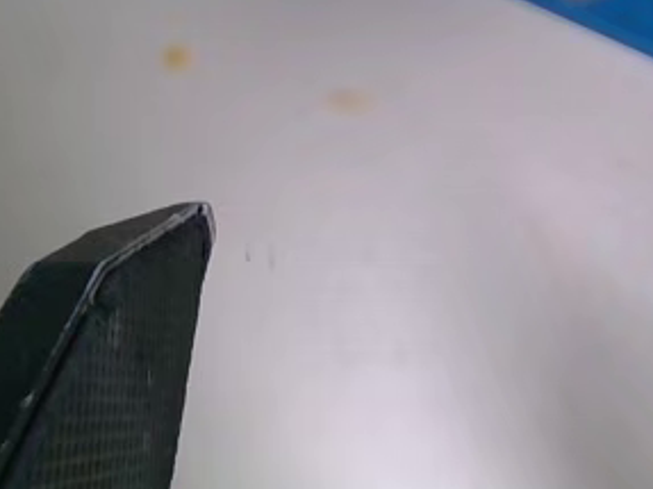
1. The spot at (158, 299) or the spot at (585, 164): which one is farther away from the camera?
The spot at (585, 164).
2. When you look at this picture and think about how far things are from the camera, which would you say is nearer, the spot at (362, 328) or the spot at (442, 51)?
The spot at (362, 328).
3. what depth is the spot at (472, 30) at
262 millimetres.
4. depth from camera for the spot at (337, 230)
236 millimetres.
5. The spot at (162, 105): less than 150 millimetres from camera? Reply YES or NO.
NO.
